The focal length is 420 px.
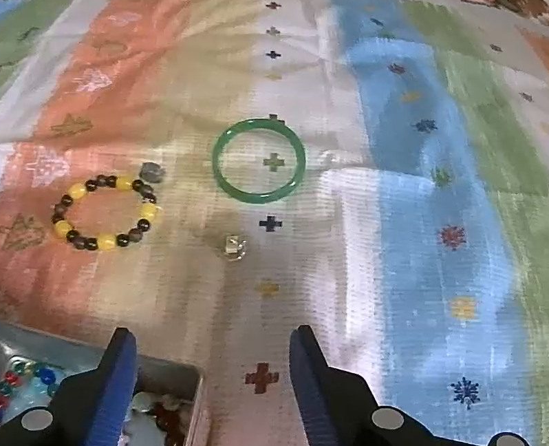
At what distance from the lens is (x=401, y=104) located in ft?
1.310

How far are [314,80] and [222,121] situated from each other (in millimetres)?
112

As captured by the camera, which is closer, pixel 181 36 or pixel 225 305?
pixel 225 305

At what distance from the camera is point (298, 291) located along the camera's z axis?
271 millimetres

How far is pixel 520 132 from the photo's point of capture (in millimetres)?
406

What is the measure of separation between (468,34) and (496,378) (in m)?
0.494

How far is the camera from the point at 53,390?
0.683 feet

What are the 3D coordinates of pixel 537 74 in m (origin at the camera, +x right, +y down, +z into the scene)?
(0.383, -0.212, 0.496)

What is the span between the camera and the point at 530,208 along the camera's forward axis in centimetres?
33.6

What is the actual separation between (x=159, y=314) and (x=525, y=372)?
25.9 cm

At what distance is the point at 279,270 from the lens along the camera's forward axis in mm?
281

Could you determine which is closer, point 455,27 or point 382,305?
point 382,305

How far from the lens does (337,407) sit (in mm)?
83

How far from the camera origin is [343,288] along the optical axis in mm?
275

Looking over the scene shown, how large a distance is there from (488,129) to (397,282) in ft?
0.752

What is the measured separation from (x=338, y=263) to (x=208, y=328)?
0.097 metres

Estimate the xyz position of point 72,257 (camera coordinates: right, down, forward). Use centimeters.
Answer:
(-14.4, 2.4, 27.9)

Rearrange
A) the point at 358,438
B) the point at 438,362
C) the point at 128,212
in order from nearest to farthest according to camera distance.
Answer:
the point at 358,438, the point at 438,362, the point at 128,212

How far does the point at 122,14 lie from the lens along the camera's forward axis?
0.485 metres

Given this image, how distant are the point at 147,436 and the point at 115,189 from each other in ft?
0.628

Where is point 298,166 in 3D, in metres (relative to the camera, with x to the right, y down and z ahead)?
(0.019, -0.044, 0.326)

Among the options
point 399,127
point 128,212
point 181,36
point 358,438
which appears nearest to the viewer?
point 358,438
